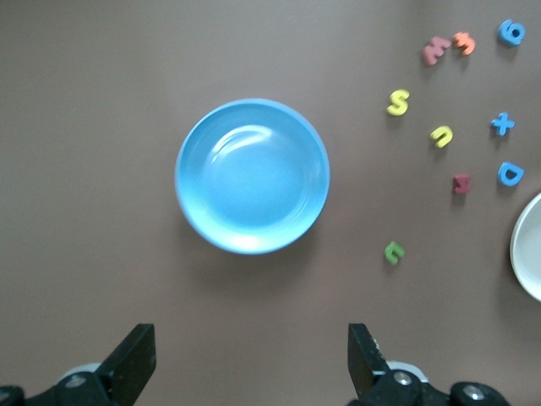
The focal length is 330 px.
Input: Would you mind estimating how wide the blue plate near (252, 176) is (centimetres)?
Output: 20.1 centimetres
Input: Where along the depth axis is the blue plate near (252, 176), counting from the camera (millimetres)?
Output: 440 millimetres
